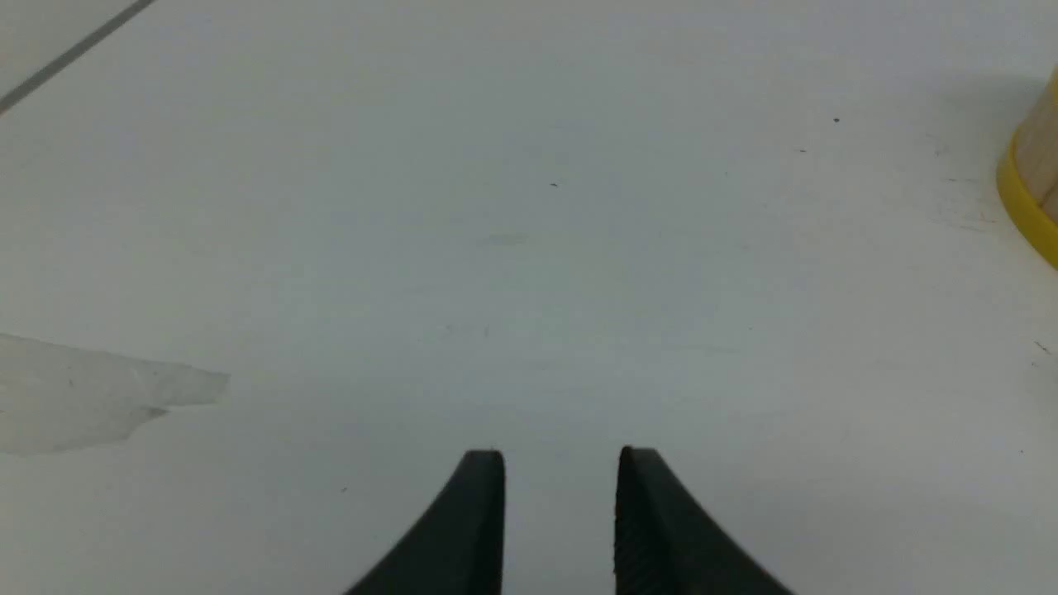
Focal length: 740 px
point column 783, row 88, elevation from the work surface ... 0.00 m.
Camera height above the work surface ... 0.21 m.
